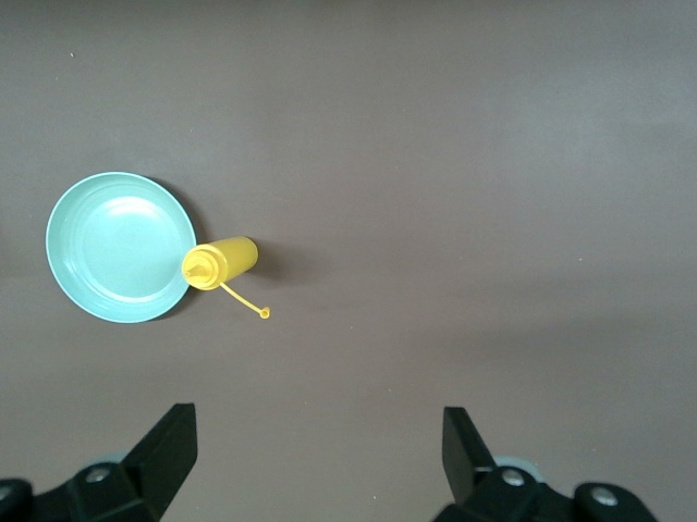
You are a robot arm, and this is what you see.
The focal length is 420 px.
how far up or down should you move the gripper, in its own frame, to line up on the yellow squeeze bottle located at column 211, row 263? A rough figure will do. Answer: 3 cm up
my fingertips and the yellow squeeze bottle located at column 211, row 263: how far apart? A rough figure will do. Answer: 29 cm
